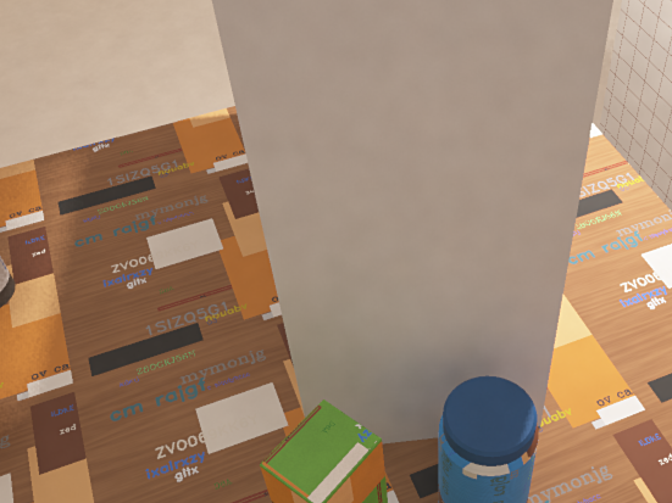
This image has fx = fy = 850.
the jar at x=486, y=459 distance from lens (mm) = 474
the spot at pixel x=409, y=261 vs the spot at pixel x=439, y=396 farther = spot at pixel x=439, y=396
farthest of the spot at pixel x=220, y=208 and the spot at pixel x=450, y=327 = spot at pixel x=220, y=208
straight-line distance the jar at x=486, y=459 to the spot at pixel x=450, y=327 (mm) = 88
